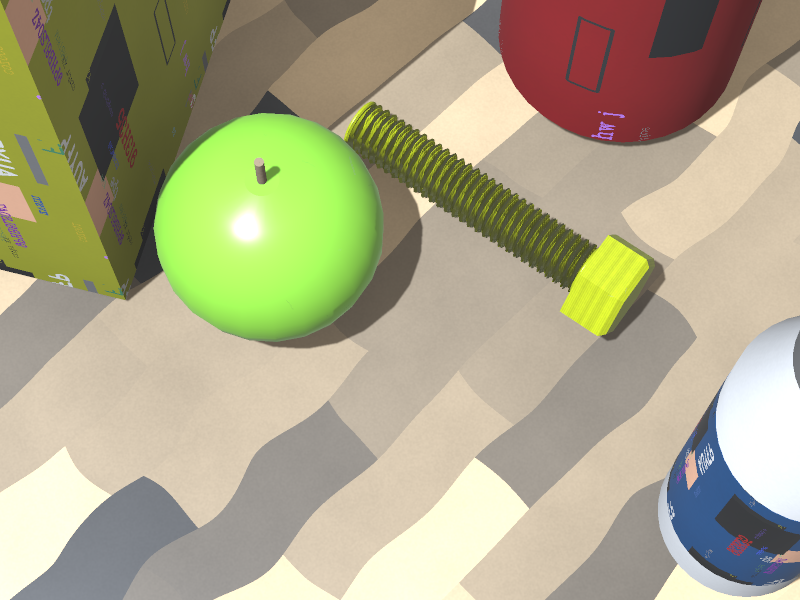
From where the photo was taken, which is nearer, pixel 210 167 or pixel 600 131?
pixel 210 167

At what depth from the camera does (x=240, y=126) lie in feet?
1.318

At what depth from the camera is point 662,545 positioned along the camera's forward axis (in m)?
0.414

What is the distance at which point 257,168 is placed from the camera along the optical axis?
38.2cm

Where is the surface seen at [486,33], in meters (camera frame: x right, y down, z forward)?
(0.027, -0.082, 0.473)

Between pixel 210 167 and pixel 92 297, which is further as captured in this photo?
pixel 92 297

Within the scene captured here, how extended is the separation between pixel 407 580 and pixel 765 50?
0.197m

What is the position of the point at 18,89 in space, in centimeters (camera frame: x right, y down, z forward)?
(-8.1, -4.5, 32.9)

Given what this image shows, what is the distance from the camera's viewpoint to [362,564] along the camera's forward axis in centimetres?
41.1

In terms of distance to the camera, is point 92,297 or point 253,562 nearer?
point 253,562

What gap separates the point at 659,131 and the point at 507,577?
137 millimetres

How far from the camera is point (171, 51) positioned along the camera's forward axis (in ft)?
1.387

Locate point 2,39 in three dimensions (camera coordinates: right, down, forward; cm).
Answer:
(-8.0, -5.2, 31.0)

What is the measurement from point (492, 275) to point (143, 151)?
0.105m

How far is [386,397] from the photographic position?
42.9cm

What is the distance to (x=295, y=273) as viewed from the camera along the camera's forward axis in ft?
1.281

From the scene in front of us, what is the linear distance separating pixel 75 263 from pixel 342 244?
0.256 feet

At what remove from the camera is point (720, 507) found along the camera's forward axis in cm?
35.8

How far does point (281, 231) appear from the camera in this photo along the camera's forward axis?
388mm

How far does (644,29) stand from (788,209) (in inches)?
3.42

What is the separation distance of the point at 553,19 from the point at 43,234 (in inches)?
5.77
